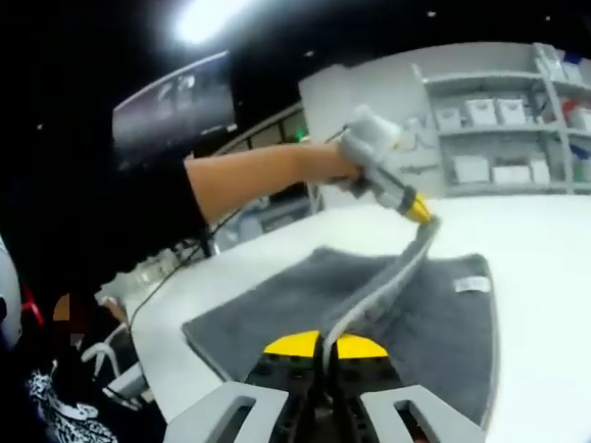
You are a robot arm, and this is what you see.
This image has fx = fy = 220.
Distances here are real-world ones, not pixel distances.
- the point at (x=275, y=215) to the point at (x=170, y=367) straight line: 2.388 meters
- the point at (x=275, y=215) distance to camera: 2.567 meters
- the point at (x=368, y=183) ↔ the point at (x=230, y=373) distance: 0.284 meters
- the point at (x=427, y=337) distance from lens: 0.154 meters
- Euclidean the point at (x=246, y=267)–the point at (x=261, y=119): 4.213 meters
